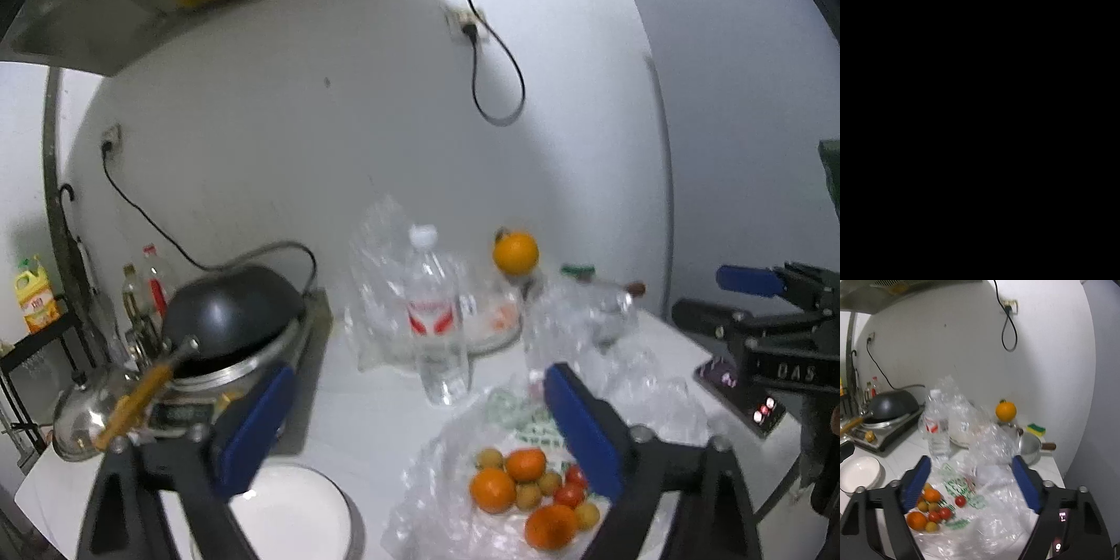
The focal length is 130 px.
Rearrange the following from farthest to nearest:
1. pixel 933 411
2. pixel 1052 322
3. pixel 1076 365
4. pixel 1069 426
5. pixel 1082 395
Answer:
pixel 1069 426
pixel 1082 395
pixel 1076 365
pixel 1052 322
pixel 933 411

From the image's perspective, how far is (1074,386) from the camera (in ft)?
1.835

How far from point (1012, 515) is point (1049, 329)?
755mm

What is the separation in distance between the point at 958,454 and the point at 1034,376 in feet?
1.637

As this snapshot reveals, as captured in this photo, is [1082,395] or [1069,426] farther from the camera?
[1069,426]

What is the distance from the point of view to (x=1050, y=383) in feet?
1.912

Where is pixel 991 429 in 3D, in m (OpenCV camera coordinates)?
(0.029, 0.026, 0.336)

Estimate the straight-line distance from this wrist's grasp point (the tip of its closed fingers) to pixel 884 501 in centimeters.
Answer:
9.3

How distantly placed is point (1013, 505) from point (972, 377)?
58.5 centimetres

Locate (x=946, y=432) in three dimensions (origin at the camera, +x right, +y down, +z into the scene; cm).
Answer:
(-9.8, 3.7, 38.4)

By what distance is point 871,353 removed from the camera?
66.5 cm

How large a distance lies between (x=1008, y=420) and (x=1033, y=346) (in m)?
0.388

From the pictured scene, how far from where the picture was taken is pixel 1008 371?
0.604 m

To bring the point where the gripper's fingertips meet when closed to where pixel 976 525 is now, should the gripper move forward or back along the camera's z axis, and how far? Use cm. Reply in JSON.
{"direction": "forward", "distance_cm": 8.3}

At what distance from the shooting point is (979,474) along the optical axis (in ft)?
0.956

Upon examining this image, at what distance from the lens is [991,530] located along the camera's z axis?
0.195m

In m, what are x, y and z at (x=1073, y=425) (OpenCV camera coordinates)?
(0.550, 0.033, 0.632)

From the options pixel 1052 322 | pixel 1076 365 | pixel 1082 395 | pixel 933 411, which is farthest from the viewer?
pixel 1082 395

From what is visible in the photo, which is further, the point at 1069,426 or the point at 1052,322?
the point at 1069,426

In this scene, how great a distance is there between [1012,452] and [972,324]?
2.035 ft

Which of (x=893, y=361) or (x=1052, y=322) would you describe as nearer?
(x=1052, y=322)

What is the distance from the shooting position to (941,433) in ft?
1.206

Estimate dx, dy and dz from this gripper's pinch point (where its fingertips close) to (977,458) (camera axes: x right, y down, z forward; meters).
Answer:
(0.001, 0.060, 0.194)

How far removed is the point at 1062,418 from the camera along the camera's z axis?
63.2 centimetres

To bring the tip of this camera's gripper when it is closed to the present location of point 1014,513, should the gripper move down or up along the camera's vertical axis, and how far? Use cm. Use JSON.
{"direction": "down", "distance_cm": 15.0}

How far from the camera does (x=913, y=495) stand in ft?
0.215

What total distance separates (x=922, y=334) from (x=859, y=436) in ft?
2.042
